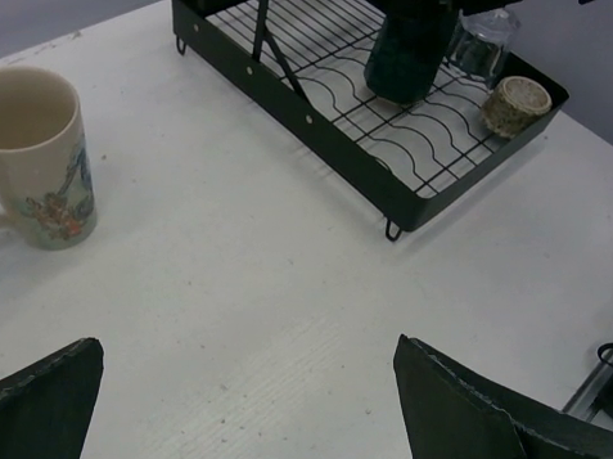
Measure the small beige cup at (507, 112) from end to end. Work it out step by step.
True span ≈ 7.4 cm
Opposite edges: (490, 130), (537, 83)
Span in pixels = √((537 - 490)² + (130 - 83)²) = 66 px
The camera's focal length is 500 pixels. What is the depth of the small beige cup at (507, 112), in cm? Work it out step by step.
Distance = focal length × true span / span in pixels = 500 × 7.4 / 66 = 56.1 cm
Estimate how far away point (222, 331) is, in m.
0.448
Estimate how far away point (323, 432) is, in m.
0.413
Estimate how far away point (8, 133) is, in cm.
41.0
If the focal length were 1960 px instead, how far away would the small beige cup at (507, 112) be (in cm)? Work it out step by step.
Distance = focal length × true span / span in pixels = 1960 × 7.4 / 66 = 219.8 cm
